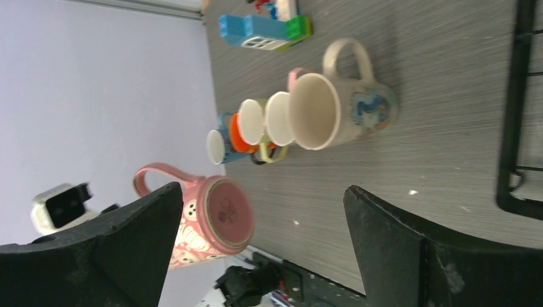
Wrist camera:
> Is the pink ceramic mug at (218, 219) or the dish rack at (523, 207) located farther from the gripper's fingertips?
The dish rack
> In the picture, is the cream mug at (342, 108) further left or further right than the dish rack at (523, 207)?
Left
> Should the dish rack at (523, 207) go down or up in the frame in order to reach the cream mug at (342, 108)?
Up
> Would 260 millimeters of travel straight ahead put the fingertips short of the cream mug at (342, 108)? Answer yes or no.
No
